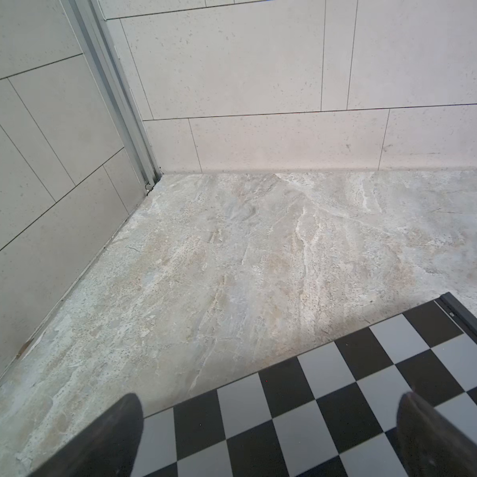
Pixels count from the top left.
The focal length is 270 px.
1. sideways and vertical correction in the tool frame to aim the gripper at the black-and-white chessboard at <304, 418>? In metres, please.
right by 0.016 m / down by 0.060 m
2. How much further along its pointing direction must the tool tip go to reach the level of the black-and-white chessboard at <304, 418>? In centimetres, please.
2.9 cm
